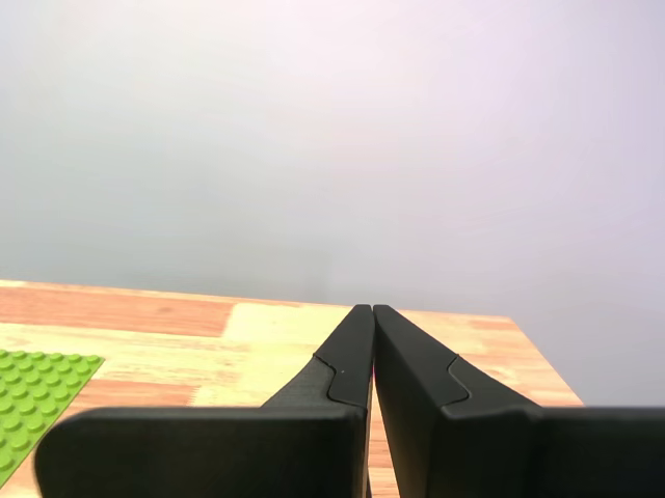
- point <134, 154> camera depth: 948 millimetres.
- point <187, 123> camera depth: 928 millimetres.
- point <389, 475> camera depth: 296 millimetres.
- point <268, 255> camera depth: 1051 millimetres.
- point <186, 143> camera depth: 943 millimetres.
